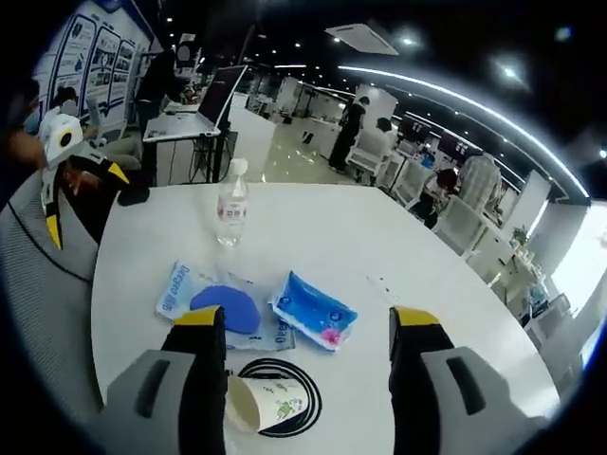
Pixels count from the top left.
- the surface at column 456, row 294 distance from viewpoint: 492 mm
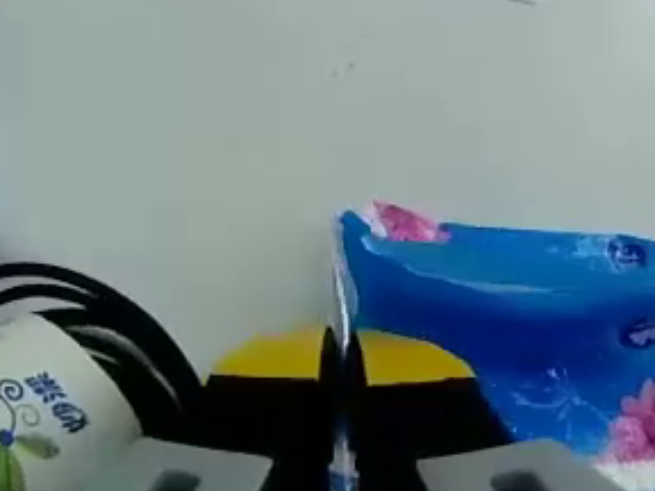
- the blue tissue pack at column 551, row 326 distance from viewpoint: 119 mm
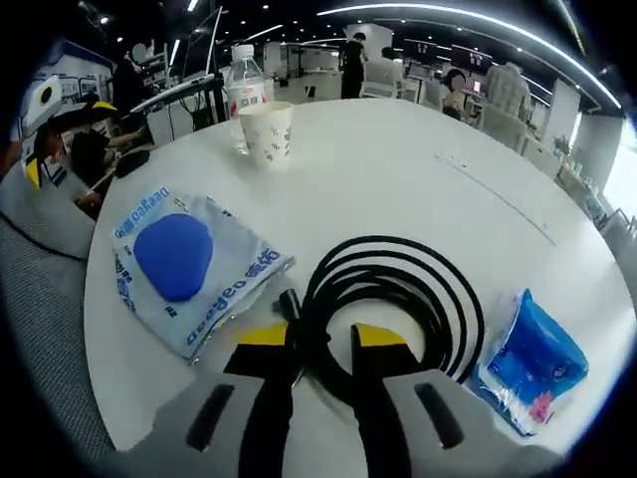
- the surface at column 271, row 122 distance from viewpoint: 216 mm
